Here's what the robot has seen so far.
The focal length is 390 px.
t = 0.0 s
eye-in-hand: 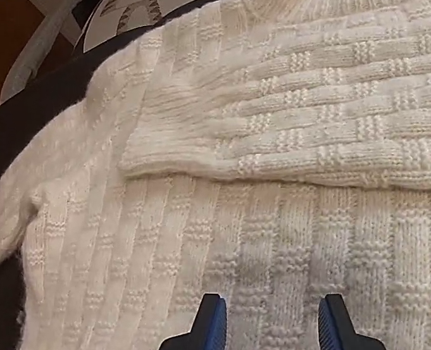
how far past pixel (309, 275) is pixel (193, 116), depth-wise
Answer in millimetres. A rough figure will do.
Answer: Around 90 millimetres deeper.
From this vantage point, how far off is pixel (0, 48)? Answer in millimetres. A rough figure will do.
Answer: Approximately 1251 millimetres.
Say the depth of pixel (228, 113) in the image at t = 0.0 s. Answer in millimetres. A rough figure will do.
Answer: Looks like 229 millimetres.
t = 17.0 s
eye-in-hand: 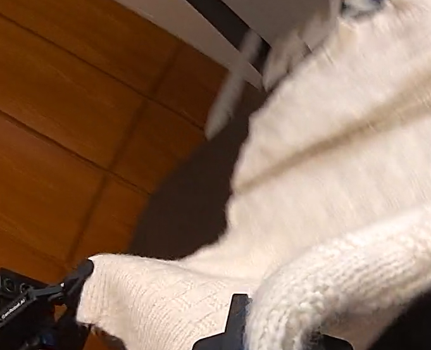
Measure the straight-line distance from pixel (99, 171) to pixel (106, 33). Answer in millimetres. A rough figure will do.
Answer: It comes to 692 millimetres.
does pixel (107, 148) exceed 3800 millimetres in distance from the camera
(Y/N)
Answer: N
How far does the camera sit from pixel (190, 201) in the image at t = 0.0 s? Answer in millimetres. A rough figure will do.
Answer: About 213 millimetres from the camera.
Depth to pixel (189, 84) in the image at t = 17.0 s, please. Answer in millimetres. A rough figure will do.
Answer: The depth is 1837 millimetres.
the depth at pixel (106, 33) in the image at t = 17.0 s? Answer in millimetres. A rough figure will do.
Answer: 1723 millimetres from the camera.
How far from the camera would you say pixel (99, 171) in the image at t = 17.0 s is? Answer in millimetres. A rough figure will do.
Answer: Looks like 1509 millimetres.
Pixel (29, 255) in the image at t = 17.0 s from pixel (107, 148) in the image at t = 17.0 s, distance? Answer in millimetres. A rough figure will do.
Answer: About 532 millimetres, straight-line.
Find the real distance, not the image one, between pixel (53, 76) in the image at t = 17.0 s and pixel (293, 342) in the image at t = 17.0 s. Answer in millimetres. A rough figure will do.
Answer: About 1680 millimetres apart.
